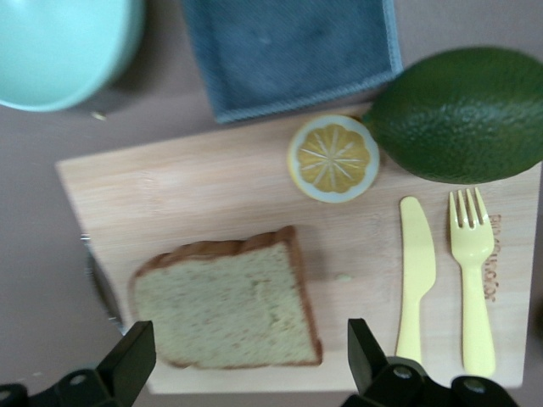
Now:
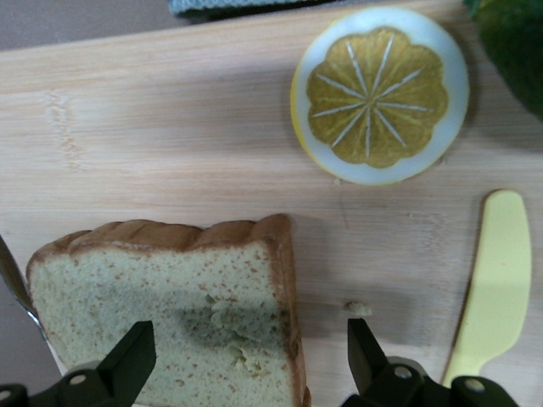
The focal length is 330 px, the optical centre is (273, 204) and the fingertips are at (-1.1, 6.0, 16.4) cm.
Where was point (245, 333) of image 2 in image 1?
[277, 301]
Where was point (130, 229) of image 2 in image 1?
[197, 247]
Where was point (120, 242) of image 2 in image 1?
[194, 255]
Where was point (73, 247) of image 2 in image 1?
[163, 263]
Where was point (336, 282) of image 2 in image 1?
[327, 262]
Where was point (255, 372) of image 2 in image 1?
[285, 327]
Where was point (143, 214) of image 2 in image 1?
[203, 237]
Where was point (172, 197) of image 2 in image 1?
[222, 224]
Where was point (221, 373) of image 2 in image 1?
[263, 333]
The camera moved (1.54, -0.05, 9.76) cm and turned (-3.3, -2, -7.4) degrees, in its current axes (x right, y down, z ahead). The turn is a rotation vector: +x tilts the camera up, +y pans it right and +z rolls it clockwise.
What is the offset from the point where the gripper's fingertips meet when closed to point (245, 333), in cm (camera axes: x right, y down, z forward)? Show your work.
Match in image 1: (277, 301)
Lens distortion: small
With the camera's turn undone = (277, 301) rotated by (3.3, 2, 7.4) degrees = (277, 281)
Parallax in y = 281 - 333 = -52 px
Pixels from centre = 281 - 204 = 77 px
Depth = (focal length * move down - pixels from centre * move ahead) / parallax = (330 * (-0.05) - 77 * 9.76) / (-52) = (-16.5 - 751.52) / (-52) = -768.02 / (-52) = 14.8 cm
Right of the camera = (x - centre x) * depth / focal length = (245 - 273) * 14.8 / 330 = -1.3 cm
Down from the camera = (y - centre y) * depth / focal length = (333 - 204) * 14.8 / 330 = 5.8 cm
From the fingertips = (right, down, depth) - fingertips = (-1.3, 5.8, 14.8) - (-1.1, 6.0, 16.4) = (-0.2, -0.2, -1.6) cm
Between the fingers? yes
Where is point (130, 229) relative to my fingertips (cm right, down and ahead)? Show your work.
Match in image 1: (197, 247)
Lens distortion: small
With the camera's turn undone = (197, 247) rotated by (3.3, 2, 7.4) degrees = (206, 218)
Parallax in x = 206 - 130 = 76 px
Pixels from centre = 206 - 273 = -67 px
Depth = (focal length * move right - pixels from centre * move ahead) / parallax = (330 * 1.54 - (-67) * 9.76) / 76 = (508.2 - (-653.92)) / 76 = 1162.12 / 76 = 15.3 cm
Right of the camera = (x - centre x) * depth / focal length = (130 - 273) * 15.3 / 330 = -6.6 cm
Down from the camera = (y - centre y) * depth / focal length = (229 - 204) * 15.3 / 330 = 1.2 cm
From the fingertips = (right, down, depth) - fingertips = (-6.6, 1.2, 15.3) - (-1.1, 6.0, 16.4) = (-5.5, -4.8, -1.1) cm
Between the fingers? no
